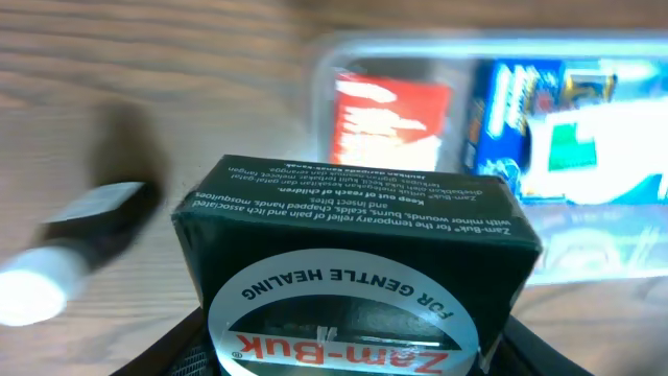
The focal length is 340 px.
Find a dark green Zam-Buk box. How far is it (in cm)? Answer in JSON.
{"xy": [355, 235], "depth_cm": 5.7}
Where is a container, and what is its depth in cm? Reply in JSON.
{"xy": [585, 47], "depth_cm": 24.8}
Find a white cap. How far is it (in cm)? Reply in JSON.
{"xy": [36, 288], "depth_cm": 15.0}
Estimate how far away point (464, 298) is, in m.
0.06
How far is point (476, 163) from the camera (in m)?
0.24
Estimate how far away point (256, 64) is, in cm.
22.9
